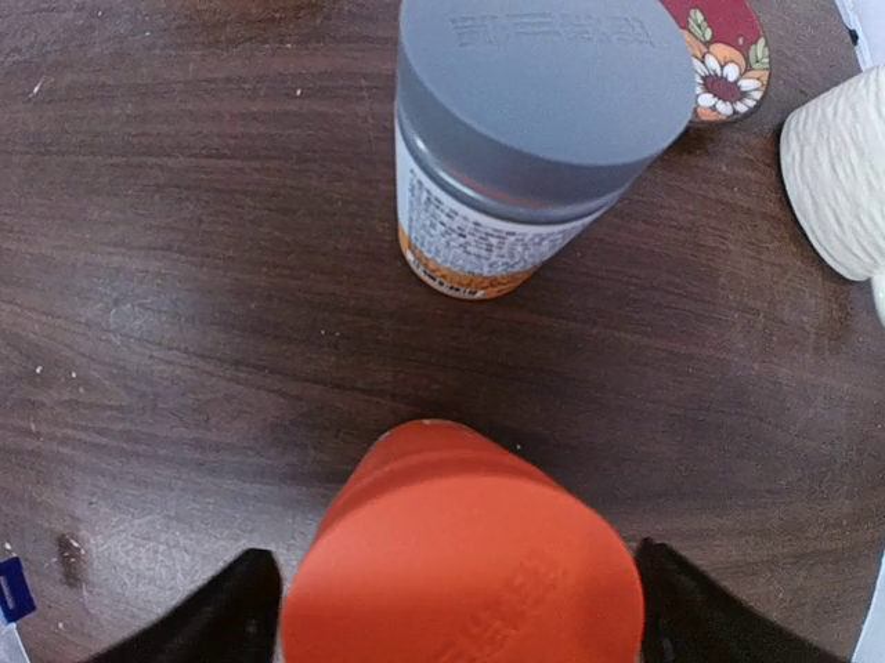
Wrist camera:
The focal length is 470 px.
To extend this photo's scene beyond the flowered mug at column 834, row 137, continuing away from the gripper, should I add canvas on the right or left edge?
right
After a quarter turn clockwise of the image, which of the flowered mug or the orange cap at column 452, row 555 lies closer to the right edge?
the flowered mug
If this photo were flipped upside down, would the orange cap at column 452, row 555 appear below the flowered mug?
no
Numbering the items starting from the image's left edge, which gets number 1, the orange cap at column 452, row 555 or the flowered mug?
the orange cap
If the camera faces along -z, as in OpenGL, which would have the smaller z coordinate, the flowered mug or the orange cap at column 452, row 555?
the flowered mug
Moving at the same steady speed straight from the camera, which could the gripper reach last, the flowered mug or the orange cap at column 452, row 555?
the flowered mug
